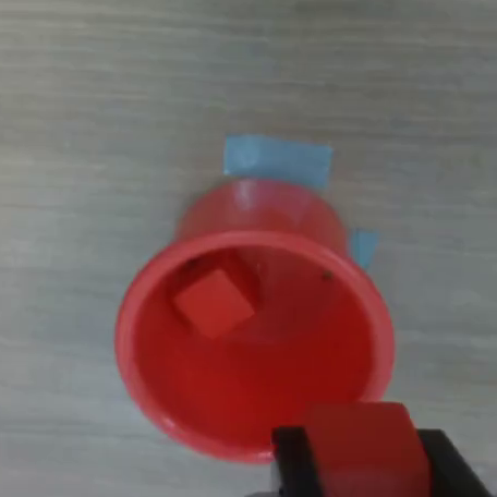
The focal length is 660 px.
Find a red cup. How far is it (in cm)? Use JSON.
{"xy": [232, 372], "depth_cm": 28.0}
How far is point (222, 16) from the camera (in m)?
0.252
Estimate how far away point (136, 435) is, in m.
0.342
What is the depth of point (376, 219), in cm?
28.1
